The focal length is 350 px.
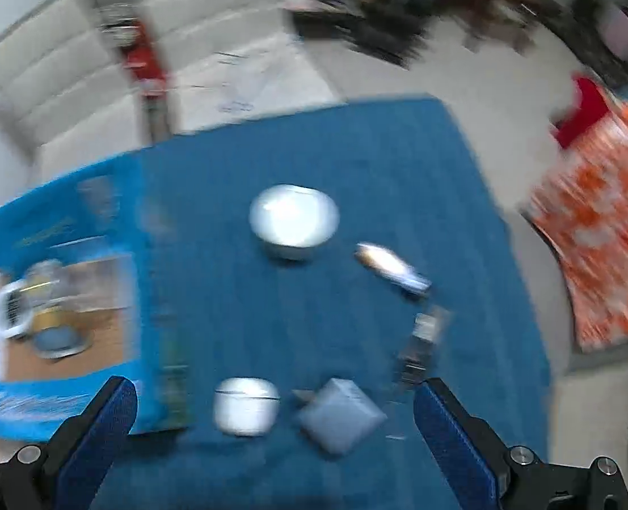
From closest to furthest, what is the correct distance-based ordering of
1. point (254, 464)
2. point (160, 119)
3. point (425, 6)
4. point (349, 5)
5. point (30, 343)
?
point (254, 464)
point (30, 343)
point (160, 119)
point (425, 6)
point (349, 5)

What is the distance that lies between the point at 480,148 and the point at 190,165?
1.259 metres

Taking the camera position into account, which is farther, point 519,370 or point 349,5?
point 349,5

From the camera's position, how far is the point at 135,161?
29.1 cm

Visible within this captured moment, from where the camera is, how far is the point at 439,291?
1.155ft

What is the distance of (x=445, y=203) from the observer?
0.386 meters

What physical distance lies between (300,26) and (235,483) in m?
1.917

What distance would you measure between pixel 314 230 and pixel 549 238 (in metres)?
0.631

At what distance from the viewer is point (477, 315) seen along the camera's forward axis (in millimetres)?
342

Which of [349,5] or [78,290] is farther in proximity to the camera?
[349,5]

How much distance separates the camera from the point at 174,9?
736 millimetres

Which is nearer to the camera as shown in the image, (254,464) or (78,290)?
(254,464)

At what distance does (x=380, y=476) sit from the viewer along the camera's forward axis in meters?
0.290

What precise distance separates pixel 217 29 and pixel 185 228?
0.799m

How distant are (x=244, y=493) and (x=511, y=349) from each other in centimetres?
31.7

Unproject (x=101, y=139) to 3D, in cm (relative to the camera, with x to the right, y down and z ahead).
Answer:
(-60.5, -35.4, 84.5)

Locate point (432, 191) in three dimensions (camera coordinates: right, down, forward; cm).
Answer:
(14.0, -7.6, 39.2)

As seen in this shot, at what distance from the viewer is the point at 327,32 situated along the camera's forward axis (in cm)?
157.3

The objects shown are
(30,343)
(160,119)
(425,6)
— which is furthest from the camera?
(425,6)

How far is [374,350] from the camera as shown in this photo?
1.097 feet

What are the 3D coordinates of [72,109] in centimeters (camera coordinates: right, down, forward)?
(-73.3, -48.1, 83.3)

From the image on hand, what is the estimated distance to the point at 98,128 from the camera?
862 millimetres

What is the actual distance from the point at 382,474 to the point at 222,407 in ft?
0.570
